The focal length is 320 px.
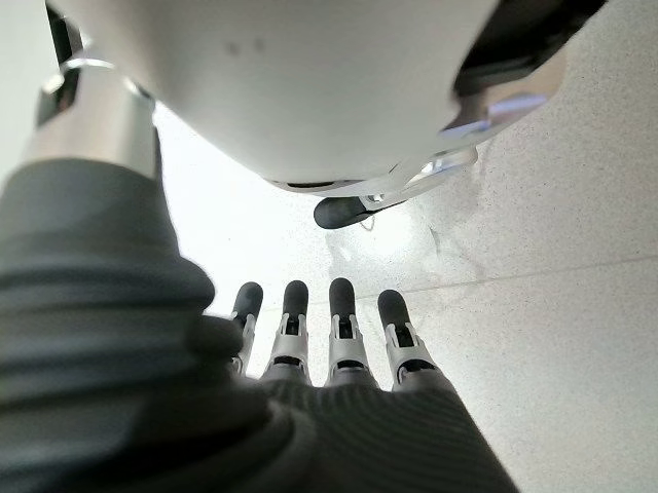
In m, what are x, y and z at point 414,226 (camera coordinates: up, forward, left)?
(0.002, 0.509, -0.170)

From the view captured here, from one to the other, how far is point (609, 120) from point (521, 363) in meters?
0.36

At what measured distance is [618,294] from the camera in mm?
468

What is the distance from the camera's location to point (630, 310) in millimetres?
467

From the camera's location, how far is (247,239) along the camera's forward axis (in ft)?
1.84

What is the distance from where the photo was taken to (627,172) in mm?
432

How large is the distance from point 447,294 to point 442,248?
7.3 cm

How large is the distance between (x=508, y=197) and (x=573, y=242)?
0.11 meters

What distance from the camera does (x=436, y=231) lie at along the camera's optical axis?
1.656 ft

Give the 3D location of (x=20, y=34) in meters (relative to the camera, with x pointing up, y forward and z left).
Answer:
(0.276, 0.474, 0.409)

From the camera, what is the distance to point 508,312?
1.635 ft

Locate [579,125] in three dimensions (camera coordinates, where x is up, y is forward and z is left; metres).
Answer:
(0.135, 0.439, -0.361)

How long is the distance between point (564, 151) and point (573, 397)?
0.36 metres

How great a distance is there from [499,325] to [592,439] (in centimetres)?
21.5

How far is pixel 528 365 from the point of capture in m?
0.50

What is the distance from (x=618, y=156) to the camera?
1.418ft

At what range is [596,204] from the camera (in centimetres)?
45.4

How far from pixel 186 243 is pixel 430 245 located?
41.3cm
